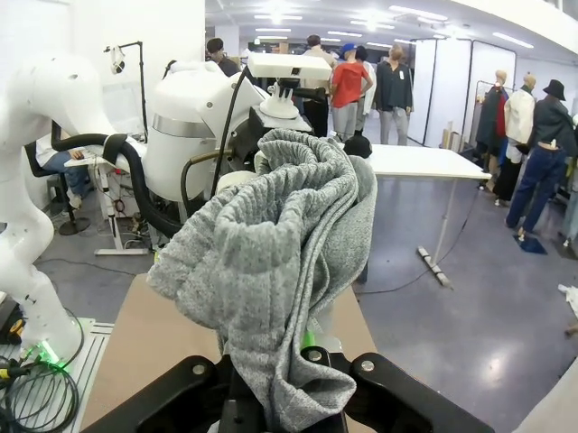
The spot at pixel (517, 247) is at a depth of 2581 mm.
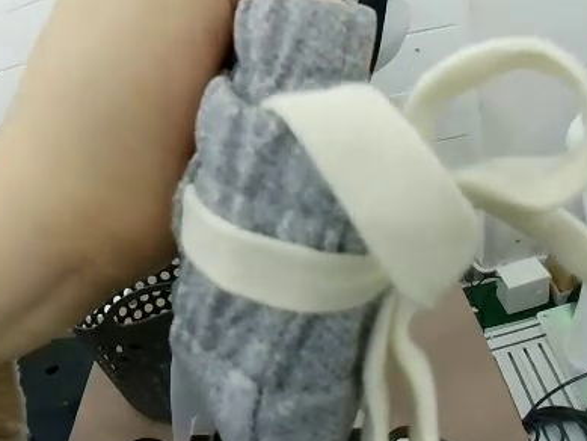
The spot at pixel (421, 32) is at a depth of 1590 mm.
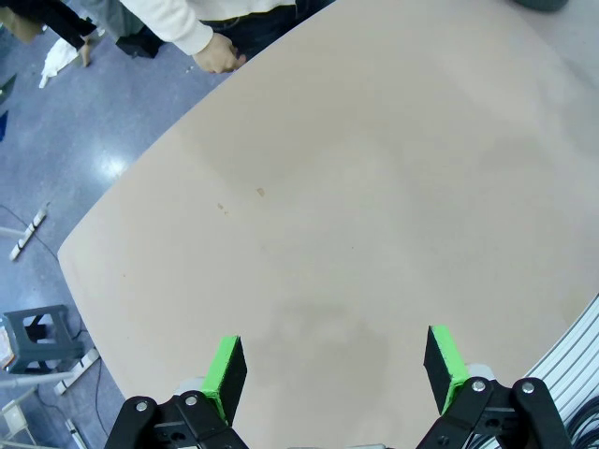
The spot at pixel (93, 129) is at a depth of 1687 mm.
